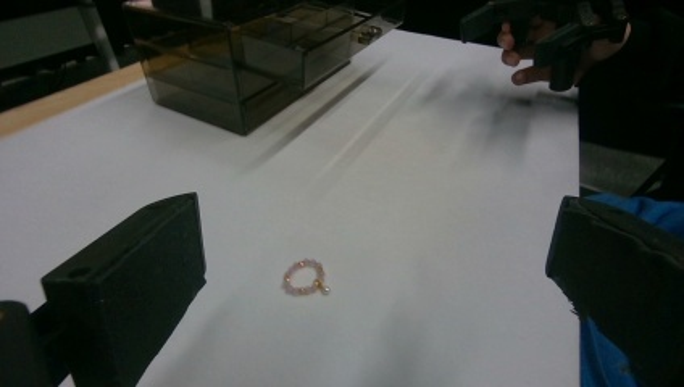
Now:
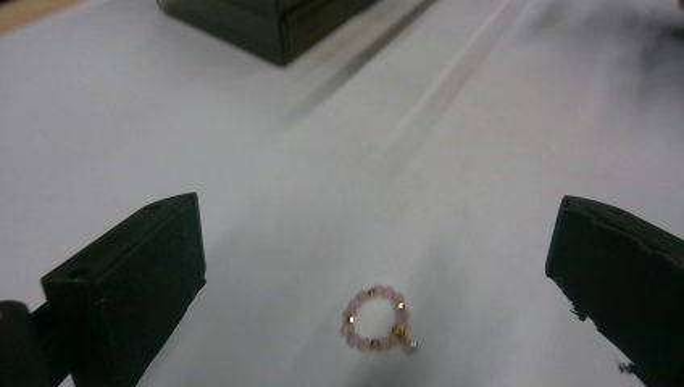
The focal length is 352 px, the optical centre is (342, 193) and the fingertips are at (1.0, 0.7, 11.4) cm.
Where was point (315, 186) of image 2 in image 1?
[266, 207]
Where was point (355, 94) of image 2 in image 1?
[296, 150]
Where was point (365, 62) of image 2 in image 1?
[303, 129]
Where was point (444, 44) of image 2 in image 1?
[360, 115]
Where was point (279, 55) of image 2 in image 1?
[241, 128]
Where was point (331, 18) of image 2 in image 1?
[278, 102]
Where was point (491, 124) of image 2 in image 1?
[388, 163]
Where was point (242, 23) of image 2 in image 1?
[214, 108]
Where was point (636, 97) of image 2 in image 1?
[486, 141]
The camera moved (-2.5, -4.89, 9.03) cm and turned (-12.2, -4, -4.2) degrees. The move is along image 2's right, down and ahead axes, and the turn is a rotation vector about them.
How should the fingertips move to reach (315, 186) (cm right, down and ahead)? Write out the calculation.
In image 1: (266, 207)
Lens distortion: small
Without the rotation = (266, 207) rotated by (12.2, 4, 4.2) degrees = (292, 127)
Disparity in y = 127 − 186 = -59 px
Pixels from centre = 127 − 193 = -66 px
Depth = (focal length × move down − pixels from centre × move ahead) ÷ disparity = (352 × (-4.89) − (-66) × 9.03) ÷ (-59) = (-1721.28 − (-595.98)) ÷ (-59) = -1125.3 ÷ (-59) = 19.1 cm
Right of the camera = (x − centre x) × depth ÷ focal length = (315 − 342) × 19.1 ÷ 352 = -1.5 cm
Down from the camera = (y − centre y) × depth ÷ focal length = (186 − 193) × 19.1 ÷ 352 = -0.4 cm
From the fingertips = (right, down, depth) − fingertips = (-1.5, -0.4, 19.1) − (1.0, 0.7, 11.4) = (-2.5, -1.1, 7.7) cm
Between the fingers? no
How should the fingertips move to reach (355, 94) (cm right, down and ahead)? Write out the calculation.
In image 1: (296, 150)
Lens distortion: small
Without the rotation = (296, 150) rotated by (12.2, 4, 4.2) degrees = (325, 69)
Disparity in x = 325 − 355 = -30 px
Pixels from centre = 325 − 342 = -17 px
Depth = (focal length × move right − pixels from centre × move ahead) ÷ disparity = (352 × (-2.5) − (-17) × 9.03) ÷ (-30) = (-880 − (-153.51)) ÷ (-30) = -726.49 ÷ (-30) = 24.2 cm
Right of the camera = (x − centre x) × depth ÷ focal length = (355 − 342) × 24.2 ÷ 352 = 0.9 cm
Down from the camera = (y − centre y) × depth ÷ focal length = (94 − 193) × 24.2 ÷ 352 = -6.8 cm
From the fingertips = (right, down, depth) − fingertips = (0.9, -6.8, 24.2) − (1.0, 0.7, 11.4) = (-0.1, -7.5, 12.8) cm
Between the fingers? no
